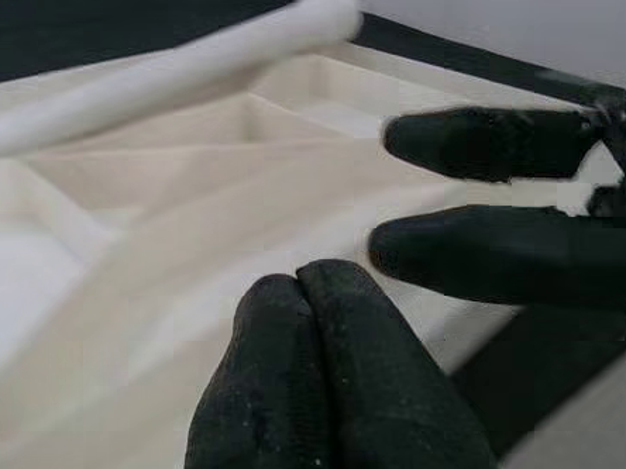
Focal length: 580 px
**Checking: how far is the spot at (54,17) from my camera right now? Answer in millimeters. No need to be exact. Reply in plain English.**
The camera's distance to the spot at (54,17) comes out to 833 millimetres.

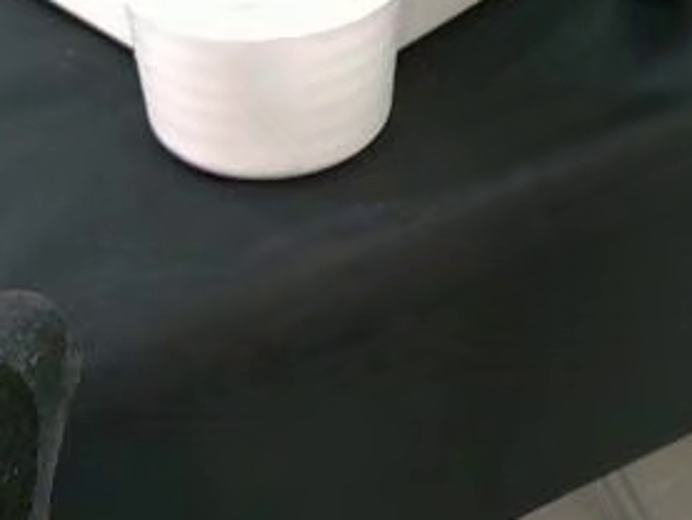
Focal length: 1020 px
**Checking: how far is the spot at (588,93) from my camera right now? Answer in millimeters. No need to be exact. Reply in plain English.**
The camera's distance to the spot at (588,93) comes out to 274 millimetres.

